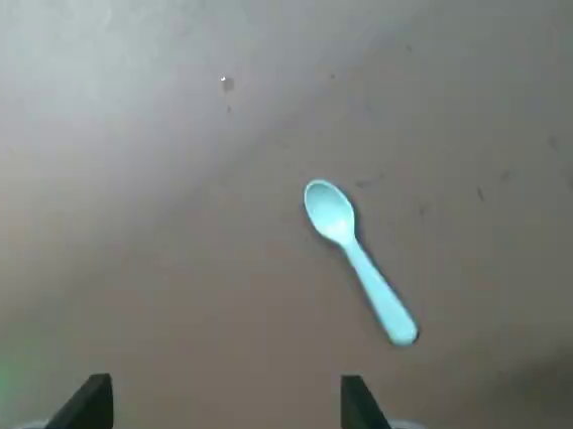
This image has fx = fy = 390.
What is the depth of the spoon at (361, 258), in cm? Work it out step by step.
Physical size ≈ 15.6 cm
Opposite edges: (310, 182), (416, 339)
Size in the image = √((416 - 310)² + (339 - 182)²) = 189 px
Depth = focal length · physical size / size in the image = 390 · 15.6 / 189 = 32.2 cm
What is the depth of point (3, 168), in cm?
36.9
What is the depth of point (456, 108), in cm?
27.9
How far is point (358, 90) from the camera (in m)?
0.289
